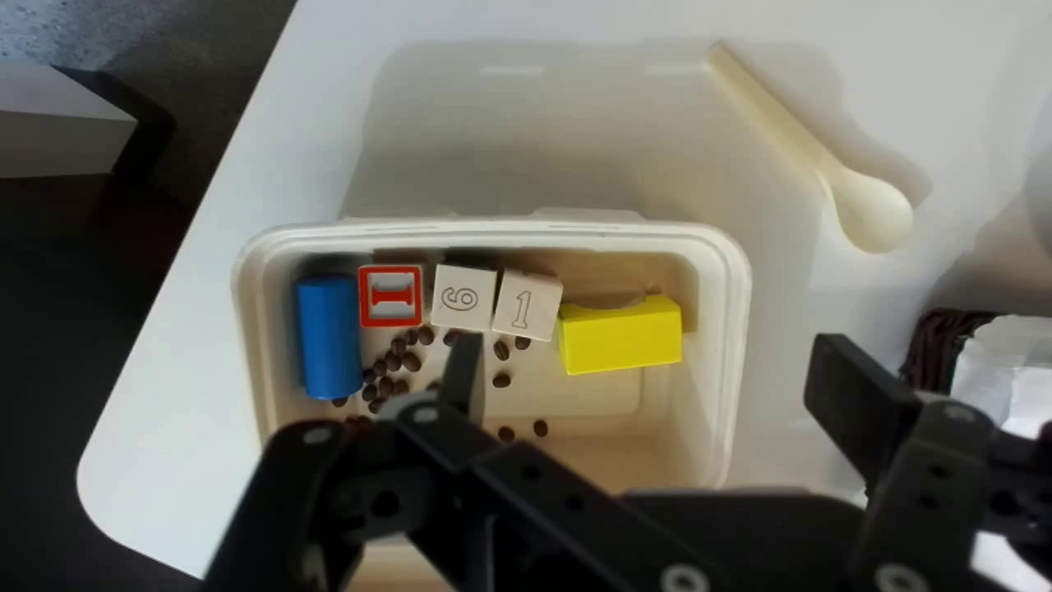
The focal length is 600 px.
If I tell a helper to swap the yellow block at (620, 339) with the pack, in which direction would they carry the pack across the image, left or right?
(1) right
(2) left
(2) left
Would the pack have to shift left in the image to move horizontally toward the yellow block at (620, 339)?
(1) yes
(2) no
(1) yes
